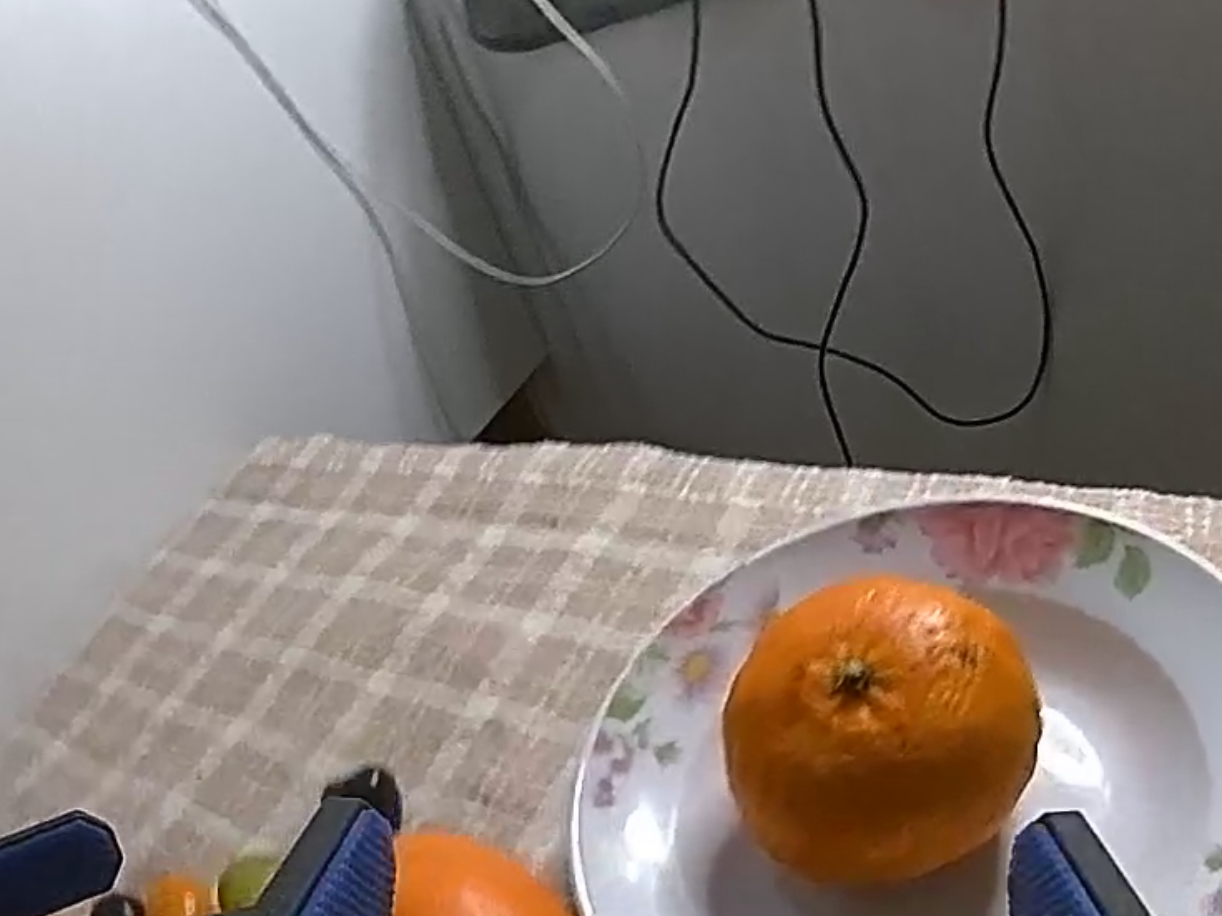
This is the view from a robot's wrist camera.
Q1. If the goal is to get the small orange fruit at (885,700) nearer the photo's vertical midline, should I tap its left or right side?
A1. Right

Q2. If I add a logo on one half, which half makes it overlap the small orange fruit at (885,700), left or right?
A2. Right

